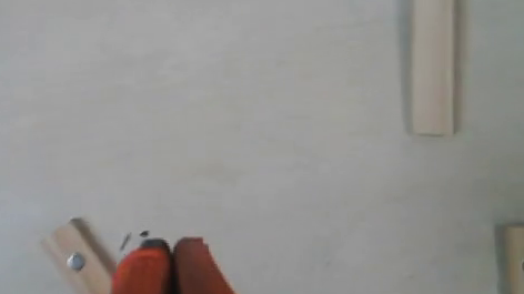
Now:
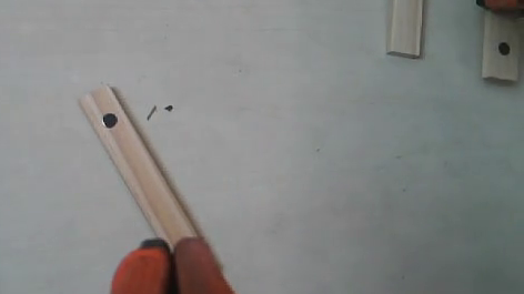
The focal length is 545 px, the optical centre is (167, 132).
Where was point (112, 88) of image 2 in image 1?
[78, 221]
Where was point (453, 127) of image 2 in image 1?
[500, 217]
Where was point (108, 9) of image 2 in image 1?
[64, 129]
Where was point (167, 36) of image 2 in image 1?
[133, 151]
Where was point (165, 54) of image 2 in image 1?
[133, 173]
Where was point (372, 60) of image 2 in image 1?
[388, 144]
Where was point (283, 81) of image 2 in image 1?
[275, 186]
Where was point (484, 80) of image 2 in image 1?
out of view
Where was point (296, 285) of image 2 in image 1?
out of view
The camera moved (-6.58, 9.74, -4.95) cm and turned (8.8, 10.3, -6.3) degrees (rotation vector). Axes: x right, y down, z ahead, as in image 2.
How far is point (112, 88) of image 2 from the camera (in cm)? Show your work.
Same point in image 1: (78, 221)
Lens distortion: small
With the camera's turn undone = (78, 221) rotated by (-8.8, -10.3, 6.3) degrees = (-47, 300)
Parallax in y = 300 − 88 = 212 px
Pixels from centre = 300 − 132 = 168 px
Depth = (focal length × move down − pixels from centre × move ahead) / parallax = (545 × 9.74 − 168 × (-4.95)) / 212 = (5308.3 − (-831.6)) / 212 = 6139.9 / 212 = 29.0 cm
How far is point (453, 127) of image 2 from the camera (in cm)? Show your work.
Same point in image 1: (500, 217)
Lens distortion: small
With the camera's turn undone = (500, 217) rotated by (-8.8, -10.3, 6.3) degrees = (373, 324)
Parallax in y = 324 − 127 = 197 px
Pixels from centre = 324 − 132 = 192 px
Depth = (focal length × move down − pixels from centre × move ahead) / parallax = (545 × 9.74 − 192 × (-4.95)) / 197 = (5308.3 − (-950.4)) / 197 = 6258.7 / 197 = 31.8 cm
